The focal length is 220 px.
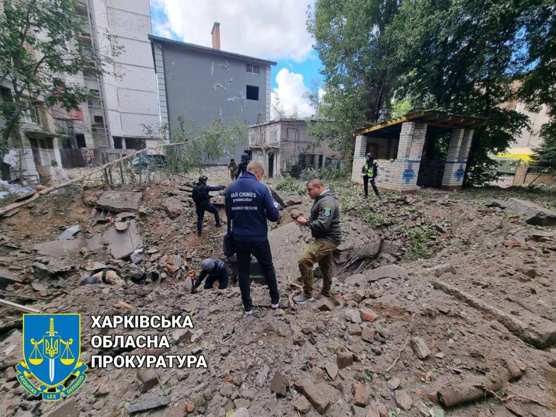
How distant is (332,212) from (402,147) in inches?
301

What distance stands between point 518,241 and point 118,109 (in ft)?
97.9

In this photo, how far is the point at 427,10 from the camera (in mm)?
9422

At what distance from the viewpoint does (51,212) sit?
5957 mm

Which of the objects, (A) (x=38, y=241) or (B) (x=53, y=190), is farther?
(B) (x=53, y=190)

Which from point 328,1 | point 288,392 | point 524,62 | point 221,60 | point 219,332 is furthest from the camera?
point 221,60

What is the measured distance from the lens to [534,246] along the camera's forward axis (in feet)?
13.1

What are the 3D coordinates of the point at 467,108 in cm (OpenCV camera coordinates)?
(929, -492, 1105)

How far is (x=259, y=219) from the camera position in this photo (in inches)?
105

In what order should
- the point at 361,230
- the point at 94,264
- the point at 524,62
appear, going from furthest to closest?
1. the point at 524,62
2. the point at 361,230
3. the point at 94,264

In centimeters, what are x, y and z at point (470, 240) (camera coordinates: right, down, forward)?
(440, 74, 514)

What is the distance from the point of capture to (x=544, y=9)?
7742mm

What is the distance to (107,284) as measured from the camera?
404cm

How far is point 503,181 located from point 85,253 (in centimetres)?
2505

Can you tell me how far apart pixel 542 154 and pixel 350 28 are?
15.5 m

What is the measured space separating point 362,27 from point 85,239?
14783mm

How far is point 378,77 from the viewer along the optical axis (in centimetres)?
1193

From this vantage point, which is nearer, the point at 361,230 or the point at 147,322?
the point at 147,322

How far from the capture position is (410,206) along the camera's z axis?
23.3ft

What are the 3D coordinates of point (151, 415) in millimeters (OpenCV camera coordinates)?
(-968, 1585, 1719)

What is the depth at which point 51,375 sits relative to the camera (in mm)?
2033

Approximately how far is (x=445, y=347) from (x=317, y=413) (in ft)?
4.72

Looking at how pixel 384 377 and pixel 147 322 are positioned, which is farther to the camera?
pixel 147 322
